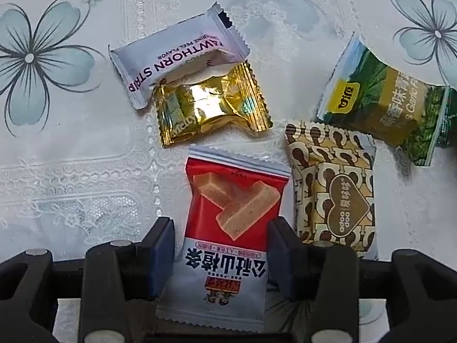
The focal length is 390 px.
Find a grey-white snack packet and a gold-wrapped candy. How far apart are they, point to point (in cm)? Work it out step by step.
Grey-white snack packet: pixel (209, 38), depth ≈ 18.2 cm
Gold-wrapped candy: pixel (188, 110), depth ≈ 17.2 cm
Offset in the image plane ≈ 3.7 cm
Depth offset = 18.2 - 17.2 = 1.0 cm
Straight-line distance = √(offset in the image plane² + depth offset²) = √(3.7² + 1.0²) = 3.8 cm
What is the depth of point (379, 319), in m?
0.164
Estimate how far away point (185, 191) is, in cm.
17.6
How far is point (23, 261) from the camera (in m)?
0.089
